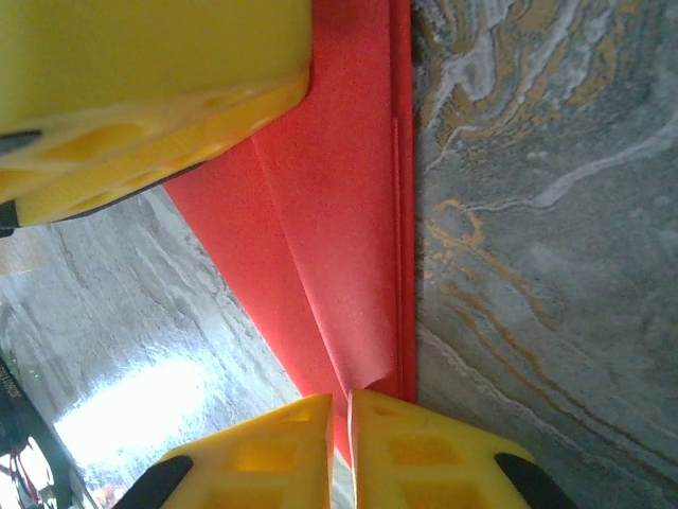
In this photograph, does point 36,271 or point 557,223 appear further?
point 36,271

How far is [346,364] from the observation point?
9.1cm

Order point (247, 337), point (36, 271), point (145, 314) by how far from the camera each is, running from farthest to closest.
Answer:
point (36, 271) > point (145, 314) > point (247, 337)

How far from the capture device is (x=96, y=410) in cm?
21.8

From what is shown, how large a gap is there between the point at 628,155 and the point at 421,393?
5.5 centimetres

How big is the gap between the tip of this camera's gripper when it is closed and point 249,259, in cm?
4.3

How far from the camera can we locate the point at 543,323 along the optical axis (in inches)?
2.55

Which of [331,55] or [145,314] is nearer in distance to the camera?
[331,55]

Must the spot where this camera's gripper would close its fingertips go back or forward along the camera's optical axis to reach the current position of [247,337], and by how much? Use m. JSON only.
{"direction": "forward", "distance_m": 0.022}

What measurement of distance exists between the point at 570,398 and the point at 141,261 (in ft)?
0.442

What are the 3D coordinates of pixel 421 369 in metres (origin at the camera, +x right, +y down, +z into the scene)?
(0.016, 0.023, 0.082)

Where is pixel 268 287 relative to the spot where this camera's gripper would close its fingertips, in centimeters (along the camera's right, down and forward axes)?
(-1.9, -2.7, 1.0)

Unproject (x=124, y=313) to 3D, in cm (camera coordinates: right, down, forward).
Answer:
(-8.7, 2.3, 16.5)

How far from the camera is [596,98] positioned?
5.4cm

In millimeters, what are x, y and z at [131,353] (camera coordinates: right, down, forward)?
(-86, 41, 170)

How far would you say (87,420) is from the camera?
23.4 centimetres

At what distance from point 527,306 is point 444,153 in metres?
0.028

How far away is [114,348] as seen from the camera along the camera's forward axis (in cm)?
18.1

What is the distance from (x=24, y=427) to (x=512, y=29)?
399 mm

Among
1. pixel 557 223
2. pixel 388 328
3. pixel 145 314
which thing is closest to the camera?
pixel 557 223

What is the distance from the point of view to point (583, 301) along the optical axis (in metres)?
0.061

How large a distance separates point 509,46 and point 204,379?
0.126 metres

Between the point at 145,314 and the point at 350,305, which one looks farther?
the point at 145,314

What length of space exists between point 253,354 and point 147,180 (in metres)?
0.054

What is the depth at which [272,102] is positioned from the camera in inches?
2.83

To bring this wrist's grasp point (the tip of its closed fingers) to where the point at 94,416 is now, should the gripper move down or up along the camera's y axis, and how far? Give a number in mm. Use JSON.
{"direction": "down", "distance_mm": 52}

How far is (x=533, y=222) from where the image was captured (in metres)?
0.062
